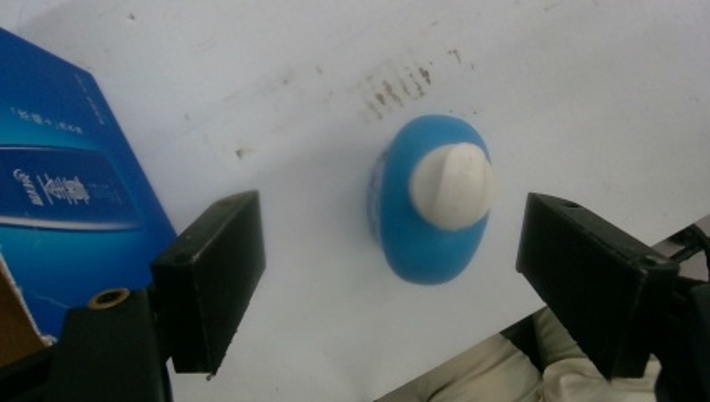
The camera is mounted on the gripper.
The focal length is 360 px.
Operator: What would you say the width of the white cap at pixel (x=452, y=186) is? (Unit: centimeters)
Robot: About 3 cm, judging by the image.
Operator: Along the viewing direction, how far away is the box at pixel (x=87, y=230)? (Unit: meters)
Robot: Roughly 0.22 m from the viewpoint.
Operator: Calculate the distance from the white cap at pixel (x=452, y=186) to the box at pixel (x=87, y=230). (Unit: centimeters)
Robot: Close to 22 cm.
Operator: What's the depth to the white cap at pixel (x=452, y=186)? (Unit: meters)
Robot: About 0.13 m from the camera.
